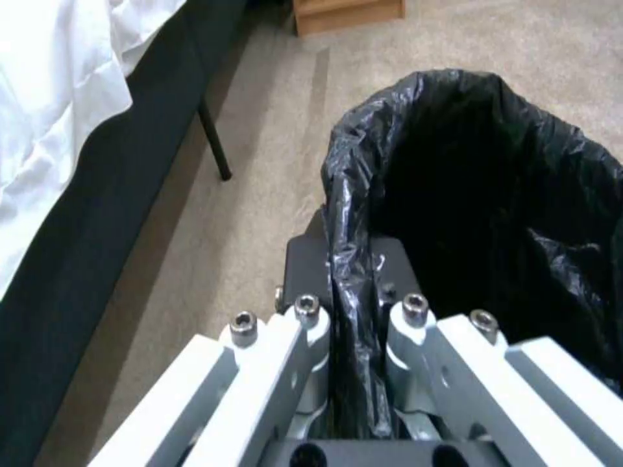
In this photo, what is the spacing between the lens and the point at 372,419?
3.35 inches

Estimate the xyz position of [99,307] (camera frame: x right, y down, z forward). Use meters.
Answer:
(-0.244, 0.068, 0.362)

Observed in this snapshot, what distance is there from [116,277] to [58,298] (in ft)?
0.266

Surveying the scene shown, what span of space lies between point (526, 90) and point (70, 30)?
91.1 cm

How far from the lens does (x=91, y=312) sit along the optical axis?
35.1cm

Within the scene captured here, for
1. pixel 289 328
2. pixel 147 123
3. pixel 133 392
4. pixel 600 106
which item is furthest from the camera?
pixel 600 106

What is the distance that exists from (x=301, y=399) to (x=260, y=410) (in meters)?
0.031

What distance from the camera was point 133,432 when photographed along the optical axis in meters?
0.061

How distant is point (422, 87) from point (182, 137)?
0.508m

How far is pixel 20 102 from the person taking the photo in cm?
24.2

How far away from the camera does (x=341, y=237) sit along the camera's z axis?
103 millimetres

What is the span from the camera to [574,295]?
0.588ft

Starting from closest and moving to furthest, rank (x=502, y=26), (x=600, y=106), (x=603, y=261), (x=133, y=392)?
1. (x=603, y=261)
2. (x=133, y=392)
3. (x=600, y=106)
4. (x=502, y=26)

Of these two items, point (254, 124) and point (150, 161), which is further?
point (254, 124)

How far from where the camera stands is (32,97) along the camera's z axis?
25.0cm

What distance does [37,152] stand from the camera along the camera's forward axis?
0.857 ft

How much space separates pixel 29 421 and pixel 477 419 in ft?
1.223

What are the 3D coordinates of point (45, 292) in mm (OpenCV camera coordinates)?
(-252, 45, 298)

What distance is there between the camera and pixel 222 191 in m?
0.778

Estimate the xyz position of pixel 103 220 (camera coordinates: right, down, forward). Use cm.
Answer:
(-24.5, -0.8, 37.1)

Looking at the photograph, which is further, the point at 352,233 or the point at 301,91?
the point at 301,91

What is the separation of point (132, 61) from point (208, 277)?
0.326 m

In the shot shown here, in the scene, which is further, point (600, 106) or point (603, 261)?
point (600, 106)
